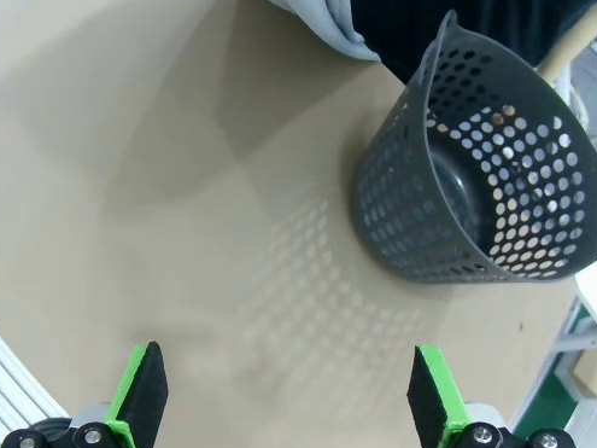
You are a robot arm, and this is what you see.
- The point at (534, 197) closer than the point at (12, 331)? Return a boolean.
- false
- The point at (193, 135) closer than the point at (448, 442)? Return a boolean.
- false
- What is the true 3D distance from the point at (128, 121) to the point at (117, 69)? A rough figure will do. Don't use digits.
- eight centimetres
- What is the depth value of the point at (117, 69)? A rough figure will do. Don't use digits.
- forty-eight centimetres
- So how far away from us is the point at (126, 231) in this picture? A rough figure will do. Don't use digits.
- forty-four centimetres
